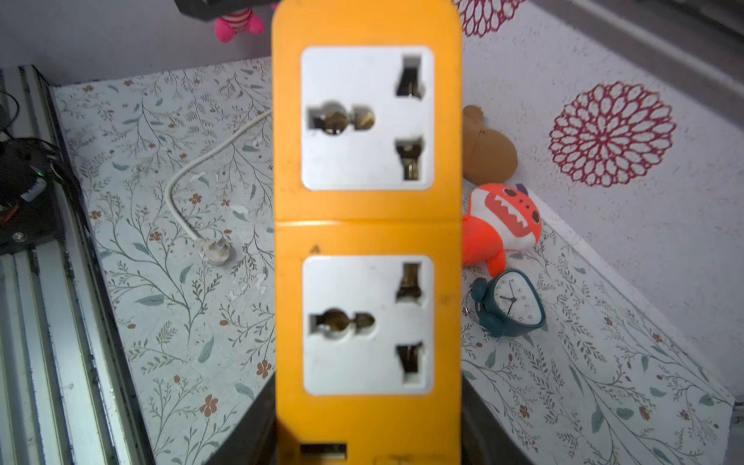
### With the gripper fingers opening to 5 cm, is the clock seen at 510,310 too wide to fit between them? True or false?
true

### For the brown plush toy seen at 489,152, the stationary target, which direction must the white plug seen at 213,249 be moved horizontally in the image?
right

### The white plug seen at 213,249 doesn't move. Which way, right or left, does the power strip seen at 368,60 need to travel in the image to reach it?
left

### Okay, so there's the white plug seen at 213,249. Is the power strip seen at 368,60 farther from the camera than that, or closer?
closer

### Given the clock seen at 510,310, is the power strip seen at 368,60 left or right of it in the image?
left

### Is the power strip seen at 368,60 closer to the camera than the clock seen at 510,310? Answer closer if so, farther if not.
closer

